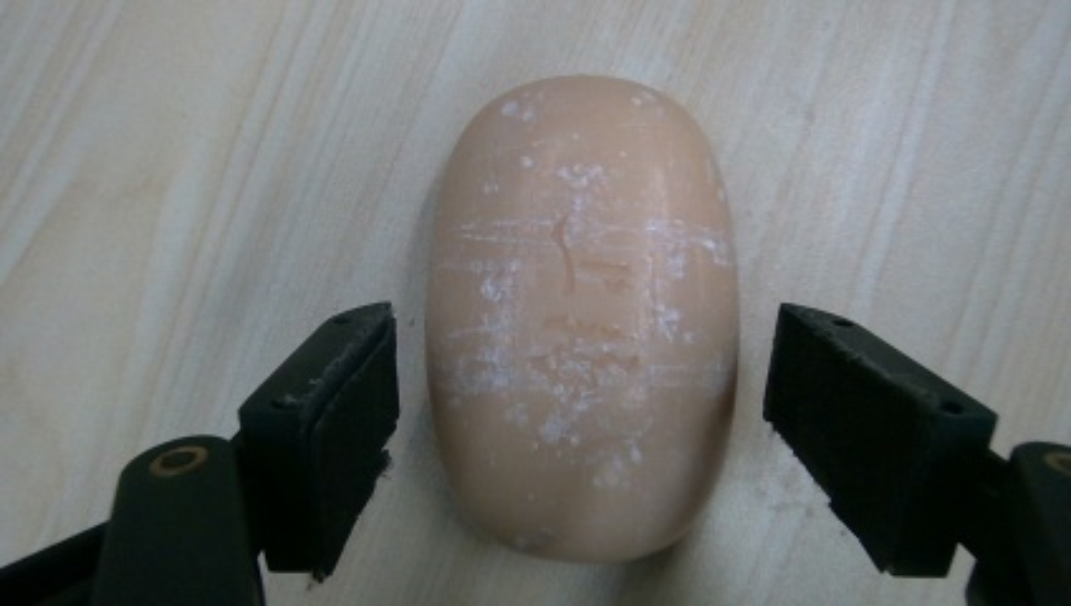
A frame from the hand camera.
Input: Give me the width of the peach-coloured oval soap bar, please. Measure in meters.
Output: My estimate is 0.057 meters.
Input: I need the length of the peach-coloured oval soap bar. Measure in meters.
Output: I'd guess 0.091 meters.
